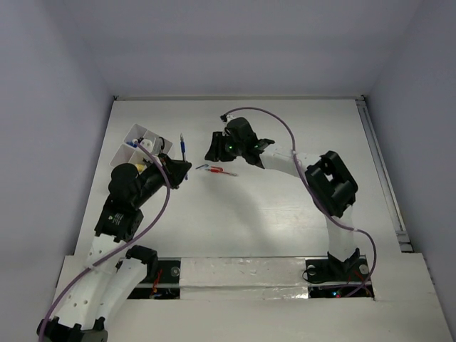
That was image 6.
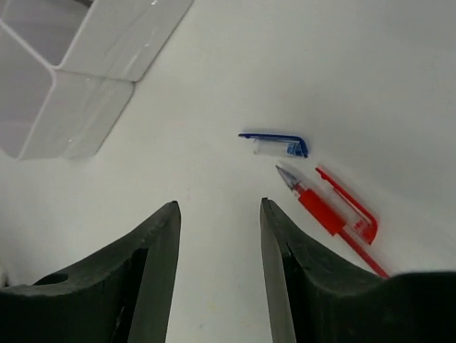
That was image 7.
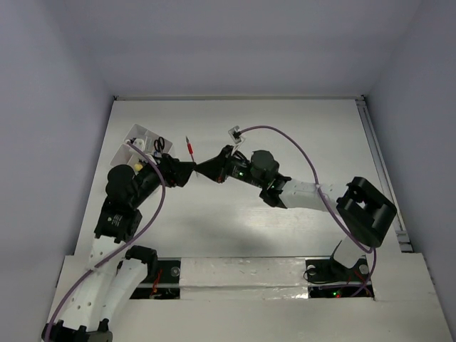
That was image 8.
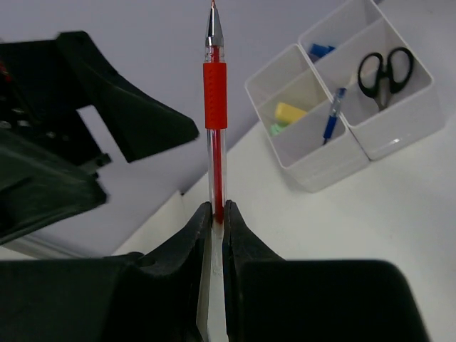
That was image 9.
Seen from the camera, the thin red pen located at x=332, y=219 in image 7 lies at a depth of 0.205 meters.
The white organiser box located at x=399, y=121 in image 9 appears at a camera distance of 0.316 meters.
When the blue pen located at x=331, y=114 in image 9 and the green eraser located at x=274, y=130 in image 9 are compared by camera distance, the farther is the green eraser.
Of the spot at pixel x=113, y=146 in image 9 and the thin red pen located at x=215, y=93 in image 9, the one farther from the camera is the spot at pixel x=113, y=146 in image 9.
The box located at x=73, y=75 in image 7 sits 0.252 meters from the camera.
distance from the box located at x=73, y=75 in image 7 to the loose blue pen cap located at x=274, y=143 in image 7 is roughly 0.147 meters
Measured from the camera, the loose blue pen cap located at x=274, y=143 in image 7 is 0.230 meters away.
